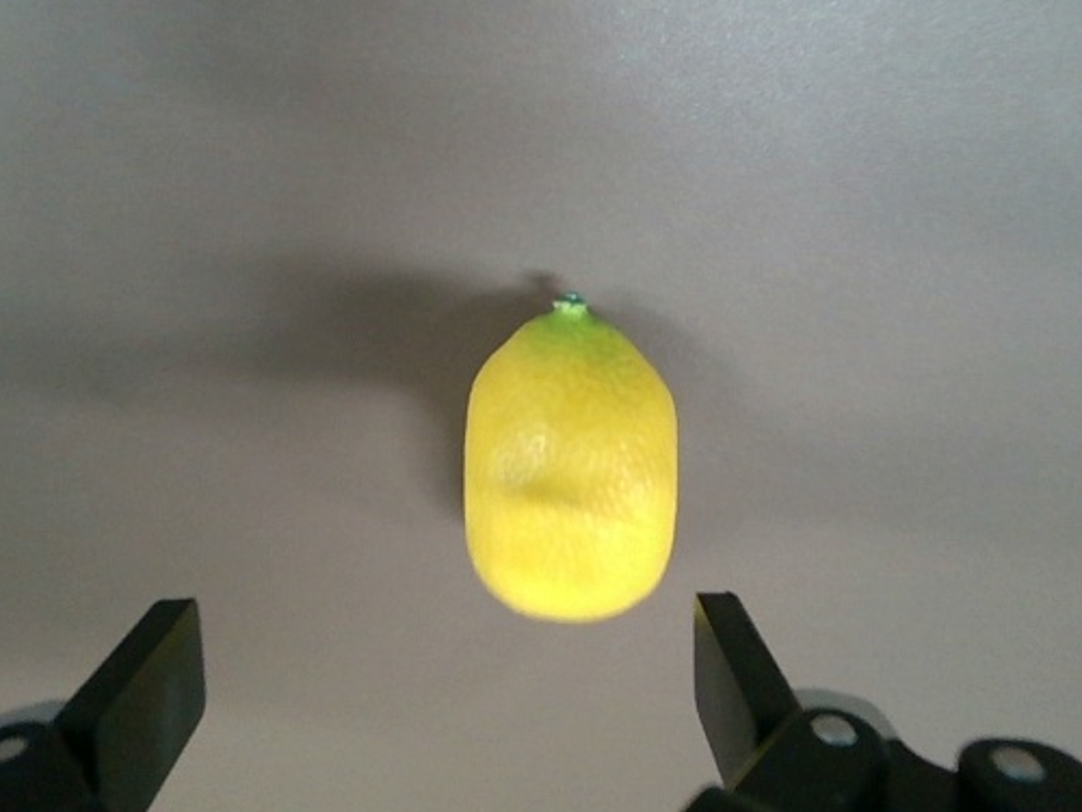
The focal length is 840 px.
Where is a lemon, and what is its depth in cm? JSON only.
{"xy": [570, 414], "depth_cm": 19.9}
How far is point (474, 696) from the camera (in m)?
0.30
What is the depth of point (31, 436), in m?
0.27
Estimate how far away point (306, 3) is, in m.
0.22
